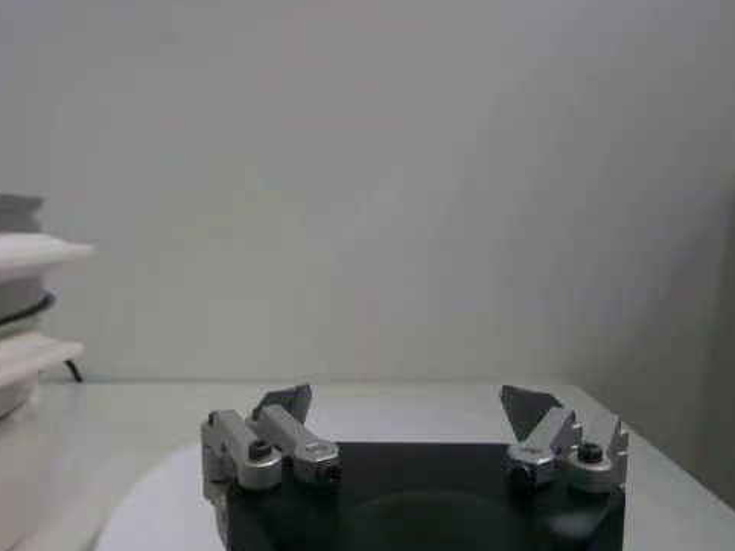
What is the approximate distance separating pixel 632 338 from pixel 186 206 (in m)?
0.589

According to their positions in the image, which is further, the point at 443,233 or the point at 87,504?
the point at 443,233

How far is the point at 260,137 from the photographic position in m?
0.594

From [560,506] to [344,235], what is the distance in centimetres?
49.7

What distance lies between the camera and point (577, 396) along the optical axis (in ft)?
1.930

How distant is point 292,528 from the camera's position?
122 millimetres

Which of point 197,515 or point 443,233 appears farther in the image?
point 443,233

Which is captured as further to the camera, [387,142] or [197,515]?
[387,142]

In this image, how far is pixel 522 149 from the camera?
23.64 inches

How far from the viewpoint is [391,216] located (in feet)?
1.994

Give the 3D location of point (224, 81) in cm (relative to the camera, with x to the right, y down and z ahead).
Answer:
(-16.6, -22.6, 58.6)

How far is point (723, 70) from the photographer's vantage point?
59.3cm

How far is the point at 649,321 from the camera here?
63.6cm

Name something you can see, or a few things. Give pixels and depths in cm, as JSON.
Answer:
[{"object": "plate", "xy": [152, 504], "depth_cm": 32.2}]

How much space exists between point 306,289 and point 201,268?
5.09 inches

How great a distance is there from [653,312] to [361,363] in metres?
0.386

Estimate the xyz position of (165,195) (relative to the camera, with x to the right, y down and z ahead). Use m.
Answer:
(-0.243, -0.096, 0.606)

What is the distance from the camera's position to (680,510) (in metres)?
0.359
